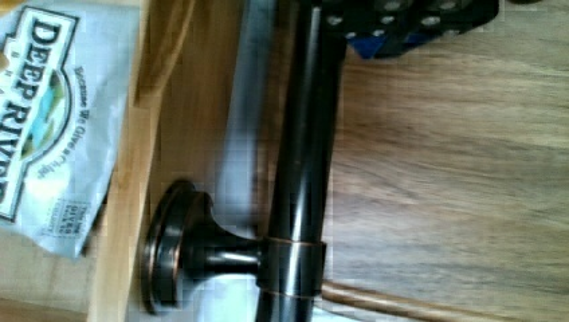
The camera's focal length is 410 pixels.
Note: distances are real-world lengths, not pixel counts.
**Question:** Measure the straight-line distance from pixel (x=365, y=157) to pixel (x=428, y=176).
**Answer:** roughly 35 millimetres

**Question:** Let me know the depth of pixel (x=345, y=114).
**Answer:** roughly 229 millimetres

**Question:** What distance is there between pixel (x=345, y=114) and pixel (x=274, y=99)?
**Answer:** roughly 41 millimetres

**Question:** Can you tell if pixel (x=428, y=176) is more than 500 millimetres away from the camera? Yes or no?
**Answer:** no

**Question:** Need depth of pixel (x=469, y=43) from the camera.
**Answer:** roughly 229 millimetres

